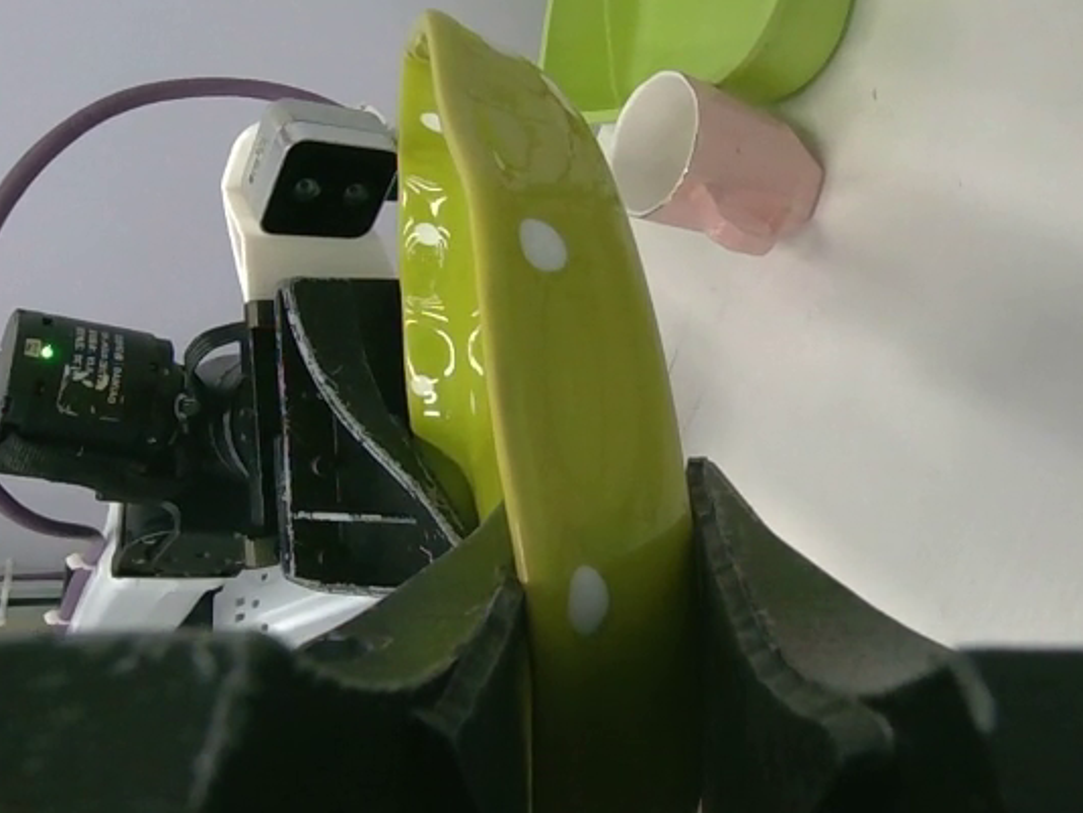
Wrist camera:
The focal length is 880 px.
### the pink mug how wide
7.5 cm or so.

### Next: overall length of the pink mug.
That's around 12.7 cm.

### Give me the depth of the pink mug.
47.0 cm, roughly.

